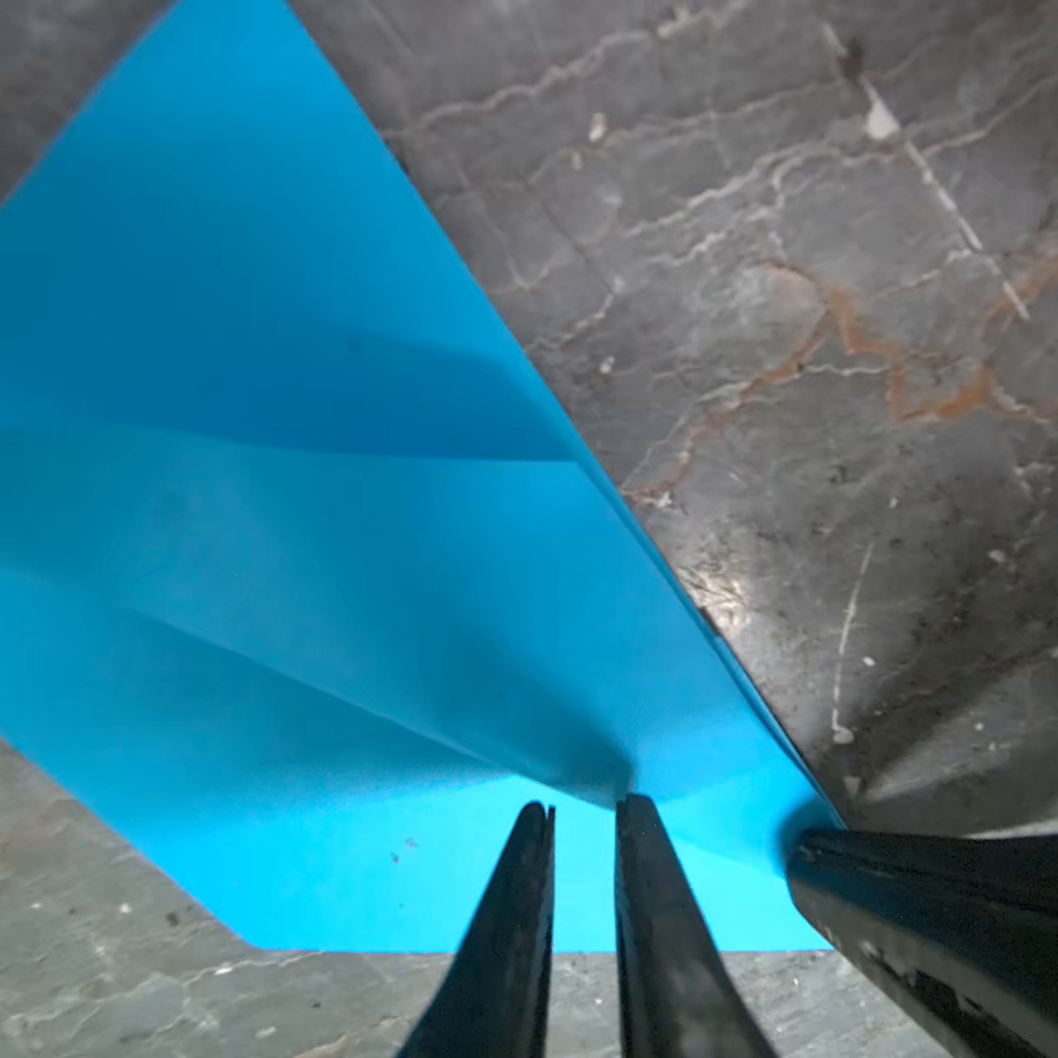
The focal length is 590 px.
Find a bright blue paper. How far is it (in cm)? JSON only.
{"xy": [191, 472], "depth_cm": 8.2}
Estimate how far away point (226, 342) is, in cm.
7.7
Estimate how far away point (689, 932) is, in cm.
7.0
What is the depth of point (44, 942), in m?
0.110
